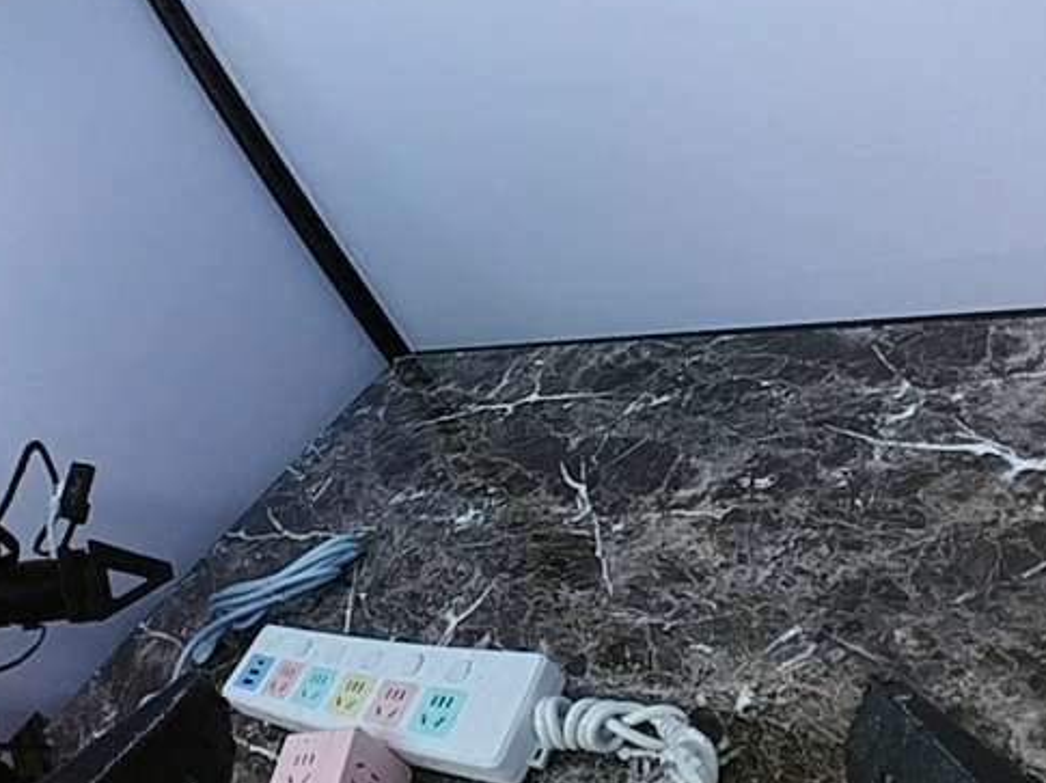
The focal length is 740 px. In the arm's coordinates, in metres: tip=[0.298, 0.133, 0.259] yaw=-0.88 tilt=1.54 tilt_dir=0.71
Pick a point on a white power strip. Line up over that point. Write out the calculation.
White power strip: pixel (453, 708)
Where the gripper would land: below the image
Gap right in the image ≈ -0.180 m
Gap up in the image ≈ 0.200 m
Image right, in the arm's axes = (cos(yaw), sin(yaw)) = (cos(-0.88), sin(-0.88)) = (0.637, -0.771)
Image up, in the arm's axes = (-sin(yaw), cos(yaw)) = (0.771, 0.637)
Move = gap right * image right + gap up * image up = -0.180 * (0.637, -0.771) + 0.200 * (0.771, 0.637) = (0.040, 0.266) m
Goal = tip + move = (0.298, 0.133) + (0.040, 0.266) = (0.338, 0.399) m
Distance to move = sqrt(0.040^2 + 0.266^2) = 0.269 m
Already lined up (within 0.02 m)? 0.269 >= 0.02, so no
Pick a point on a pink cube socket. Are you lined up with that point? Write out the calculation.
Pink cube socket: pixel (341, 777)
Where the gripper would land: below the image
Gap right in the image ≈ -0.232 m
Gap up in the image ≈ 0.146 m
Image right, in the arm's axes = (cos(yaw), sin(yaw)) = (cos(-0.88), sin(-0.88)) = (0.637, -0.771)
Image up, in the arm's axes = (-sin(yaw), cos(yaw)) = (0.771, 0.637)
Move = gap right * image right + gap up * image up = -0.232 * (0.637, -0.771) + 0.146 * (0.771, 0.637) = (-0.035, 0.272) m
Goal = tip + move = (0.298, 0.133) + (-0.035, 0.272) = (0.263, 0.405) m
Distance to move = sqrt((-0.035)^2 + 0.272^2) = 0.274 m
Lined up (within 0.02 m)? 0.274 >= 0.02, so no
